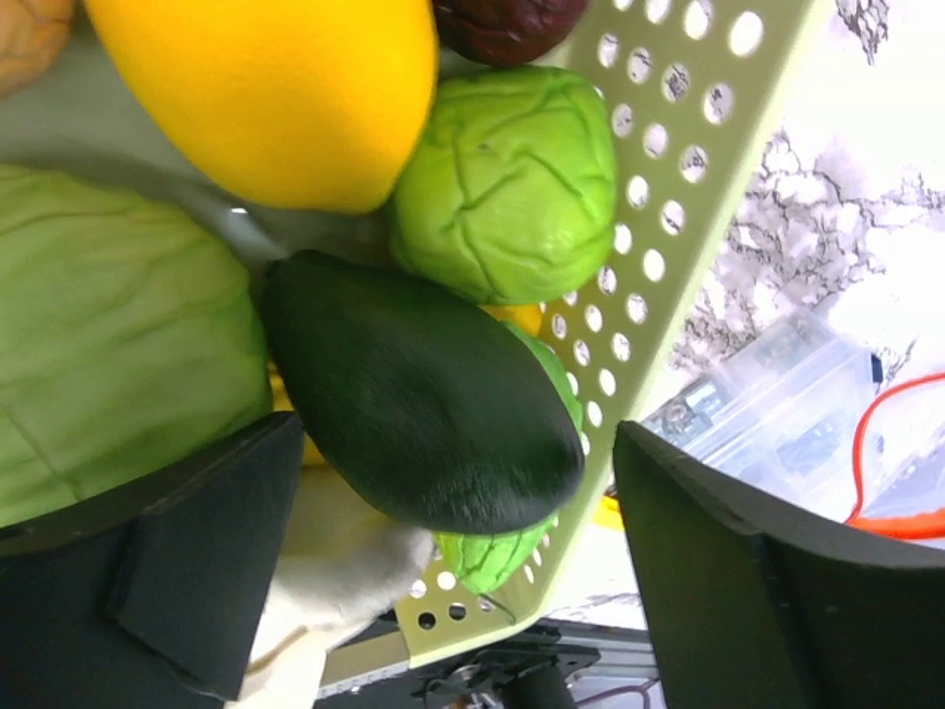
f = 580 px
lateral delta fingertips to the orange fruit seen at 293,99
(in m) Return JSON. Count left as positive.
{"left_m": 0.029}

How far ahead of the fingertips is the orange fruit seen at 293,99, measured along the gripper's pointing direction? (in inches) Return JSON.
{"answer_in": 1.1}

